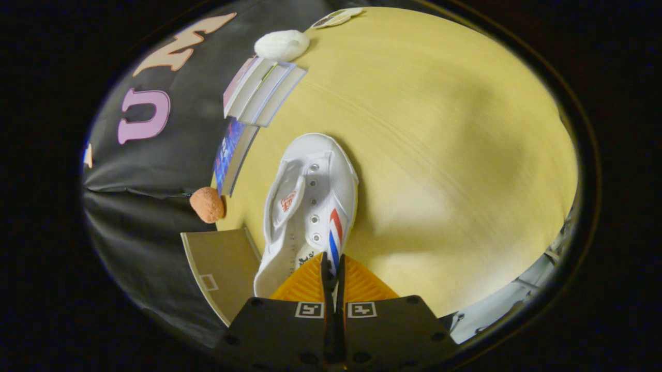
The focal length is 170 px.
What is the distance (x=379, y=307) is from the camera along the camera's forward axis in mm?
63

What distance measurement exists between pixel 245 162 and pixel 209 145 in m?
0.462

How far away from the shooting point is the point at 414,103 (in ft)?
0.499

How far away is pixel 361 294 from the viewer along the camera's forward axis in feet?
0.279

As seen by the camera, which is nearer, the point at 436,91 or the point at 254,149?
the point at 436,91

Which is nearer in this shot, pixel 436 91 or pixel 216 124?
pixel 436 91

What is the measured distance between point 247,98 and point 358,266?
367 millimetres

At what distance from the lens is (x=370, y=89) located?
7.34 inches

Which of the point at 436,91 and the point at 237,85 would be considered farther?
the point at 237,85

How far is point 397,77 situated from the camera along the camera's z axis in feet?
0.522

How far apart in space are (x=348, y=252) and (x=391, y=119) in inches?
7.74

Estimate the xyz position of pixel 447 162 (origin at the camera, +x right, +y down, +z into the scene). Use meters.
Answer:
(0.110, -0.034, 0.138)

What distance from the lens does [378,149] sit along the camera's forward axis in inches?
7.19

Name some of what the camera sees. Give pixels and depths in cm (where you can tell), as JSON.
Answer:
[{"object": "blue-covered book", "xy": [232, 155], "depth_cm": 36.5}, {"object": "white canvas sneaker", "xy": [310, 206]}, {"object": "rough orange ball", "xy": [207, 204], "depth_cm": 44.7}, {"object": "tabletop", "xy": [439, 155], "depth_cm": 14.2}, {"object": "flat brown cardboard panel", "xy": [223, 264], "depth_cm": 25.6}]

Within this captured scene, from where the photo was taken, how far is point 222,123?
56.9 centimetres

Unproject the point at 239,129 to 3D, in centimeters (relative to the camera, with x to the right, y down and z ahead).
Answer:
(-23.6, -18.1, 34.7)

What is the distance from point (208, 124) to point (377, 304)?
33.02 inches

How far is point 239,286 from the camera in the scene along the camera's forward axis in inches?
9.65
